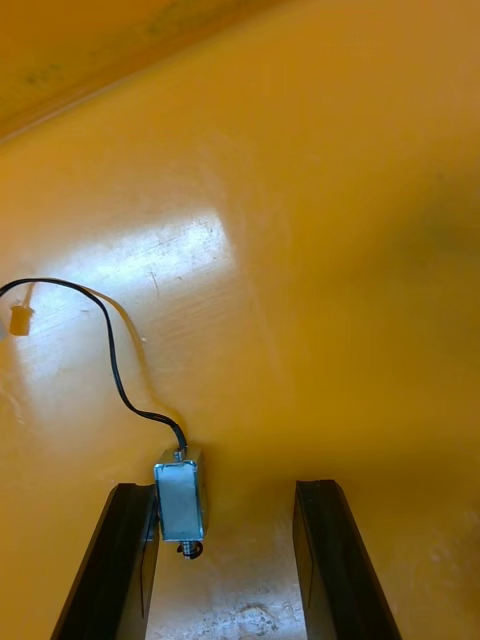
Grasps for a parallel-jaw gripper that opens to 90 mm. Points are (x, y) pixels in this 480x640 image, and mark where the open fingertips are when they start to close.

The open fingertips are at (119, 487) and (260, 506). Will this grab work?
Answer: Yes

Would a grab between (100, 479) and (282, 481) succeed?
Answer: Yes

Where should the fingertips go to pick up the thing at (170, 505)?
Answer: [[131, 497], [250, 500]]

